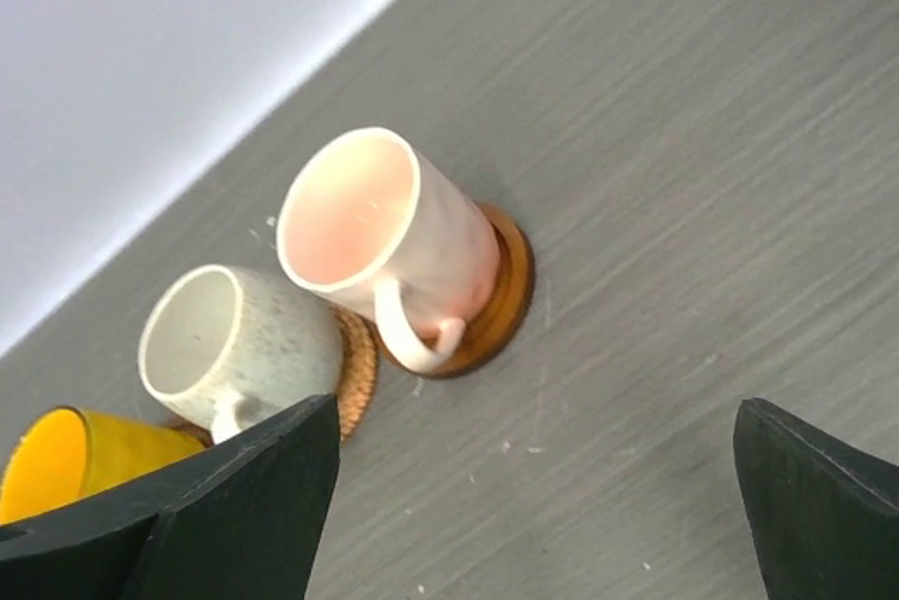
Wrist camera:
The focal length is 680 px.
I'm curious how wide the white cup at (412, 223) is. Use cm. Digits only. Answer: 7.8
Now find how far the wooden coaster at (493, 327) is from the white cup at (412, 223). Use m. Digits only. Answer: 0.085
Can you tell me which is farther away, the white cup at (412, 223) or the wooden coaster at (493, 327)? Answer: wooden coaster
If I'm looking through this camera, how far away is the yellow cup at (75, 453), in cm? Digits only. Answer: 40.4
